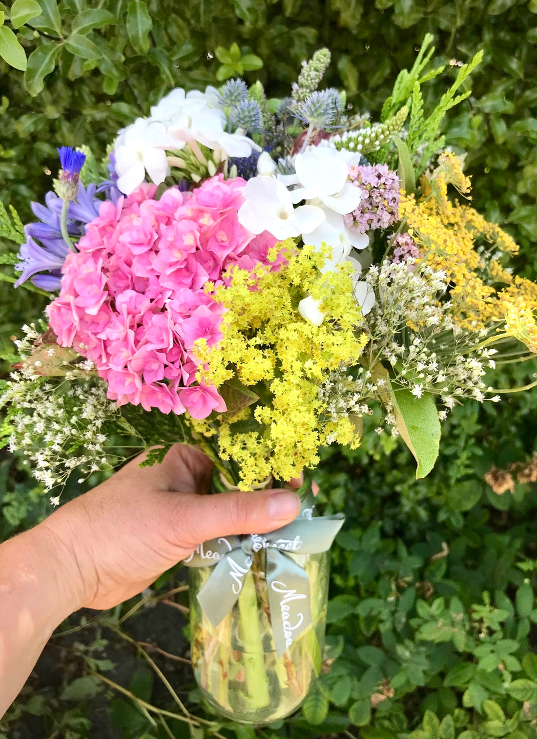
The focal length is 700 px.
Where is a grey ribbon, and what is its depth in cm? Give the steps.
Pixel: (276, 572)
Endpoints: (199, 601), (342, 521)
Span in pixels = √((342 − 199)² + (601 − 521)²) = 164 px
Real span ≈ 9.9 cm
Distance = focal length × real span / span in pixels = 700 × 9.9 / 164 = 42.3 cm
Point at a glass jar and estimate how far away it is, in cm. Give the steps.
Pixel: (252, 646)
Endpoints: (230, 717), (292, 555)
Span in pixels = √((292 − 230)² + (717 − 555)²) = 173 px
Real span ≈ 11.2 cm
Distance = focal length × real span / span in pixels = 700 × 11.2 / 173 = 45.3 cm
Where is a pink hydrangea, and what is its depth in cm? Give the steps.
Pixel: (154, 290)
Endpoints: (112, 399), (212, 177)
Span in pixels = √((212 − 112)² + (399 − 177)²) = 243 px
Real span ≈ 10.9 cm
Distance = focal length × real span / span in pixels = 700 × 10.9 / 243 = 31.4 cm
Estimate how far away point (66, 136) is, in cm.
45.7
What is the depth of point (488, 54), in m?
0.433
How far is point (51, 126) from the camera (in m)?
0.472
